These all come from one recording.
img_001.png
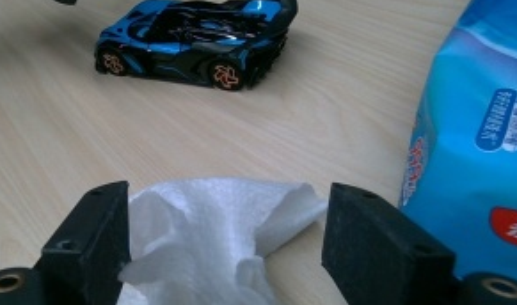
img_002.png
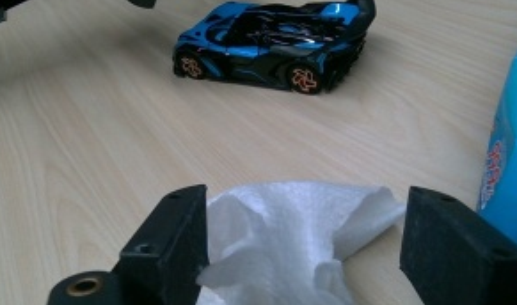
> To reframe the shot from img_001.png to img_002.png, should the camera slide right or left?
Left.
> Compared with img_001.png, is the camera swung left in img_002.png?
Yes.
